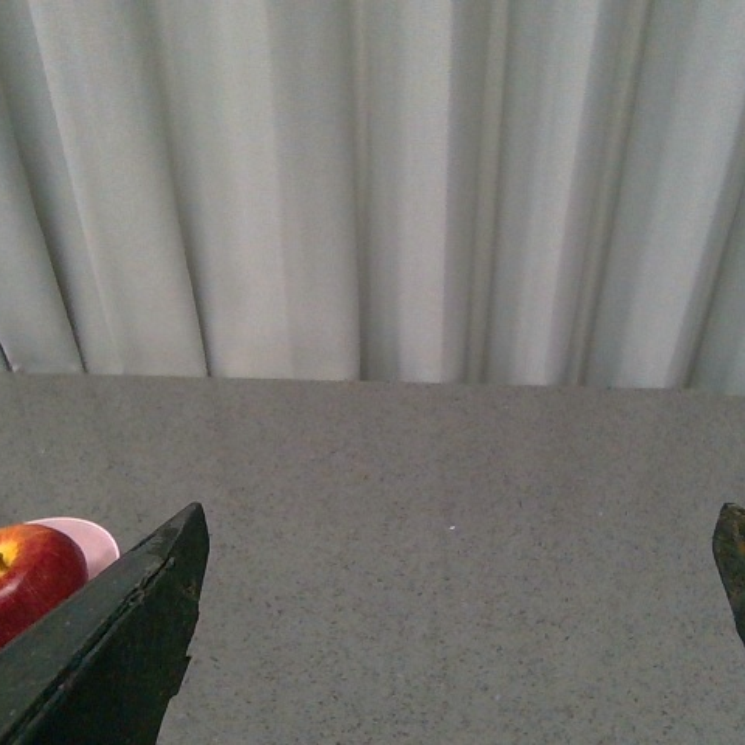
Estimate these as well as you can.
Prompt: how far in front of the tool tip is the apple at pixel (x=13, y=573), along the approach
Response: 17.1 cm ahead.

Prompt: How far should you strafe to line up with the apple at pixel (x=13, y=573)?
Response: 22.9 cm left, more or less.

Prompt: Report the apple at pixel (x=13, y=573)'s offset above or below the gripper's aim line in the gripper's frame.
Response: Move 20.2 cm down.

